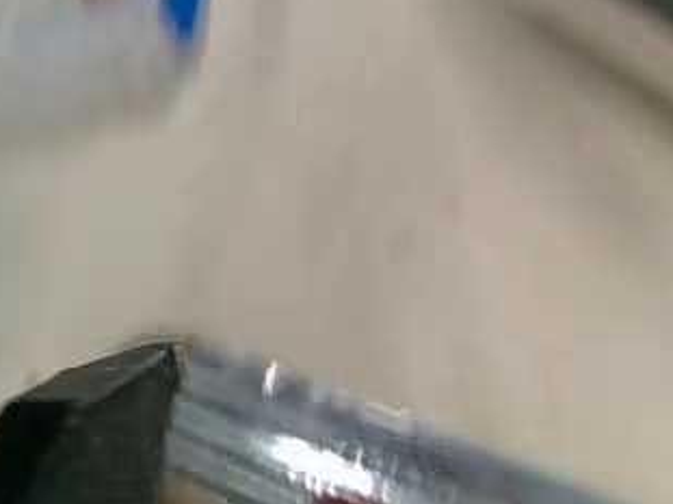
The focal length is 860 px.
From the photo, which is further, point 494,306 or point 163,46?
point 163,46

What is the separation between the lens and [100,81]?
1.324 feet

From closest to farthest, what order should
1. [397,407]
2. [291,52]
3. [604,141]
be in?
[397,407], [604,141], [291,52]

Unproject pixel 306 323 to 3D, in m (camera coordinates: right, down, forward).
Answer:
(-0.010, 0.025, 0.306)

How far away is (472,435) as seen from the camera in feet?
0.857

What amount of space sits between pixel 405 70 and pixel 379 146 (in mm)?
53

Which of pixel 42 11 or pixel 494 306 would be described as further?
pixel 42 11

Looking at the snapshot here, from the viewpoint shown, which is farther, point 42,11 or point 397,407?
point 42,11

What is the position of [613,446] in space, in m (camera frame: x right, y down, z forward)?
(0.083, 0.058, 0.248)

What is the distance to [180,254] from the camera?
1.136ft

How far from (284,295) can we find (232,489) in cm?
8.0

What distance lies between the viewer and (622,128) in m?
0.343

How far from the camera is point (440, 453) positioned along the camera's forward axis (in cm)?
25.5

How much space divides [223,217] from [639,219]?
0.164 meters

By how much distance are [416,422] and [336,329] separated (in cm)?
5.1

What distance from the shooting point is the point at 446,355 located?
0.931 feet

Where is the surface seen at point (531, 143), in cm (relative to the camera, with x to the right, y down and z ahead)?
(8.0, -4.5, 34.7)

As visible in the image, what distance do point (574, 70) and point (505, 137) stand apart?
52 millimetres

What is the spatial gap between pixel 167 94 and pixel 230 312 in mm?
141

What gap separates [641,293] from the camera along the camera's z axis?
0.937ft

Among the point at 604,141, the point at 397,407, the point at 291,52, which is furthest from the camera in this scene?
the point at 291,52

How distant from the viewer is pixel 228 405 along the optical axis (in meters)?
0.285

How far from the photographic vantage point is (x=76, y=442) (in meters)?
0.073
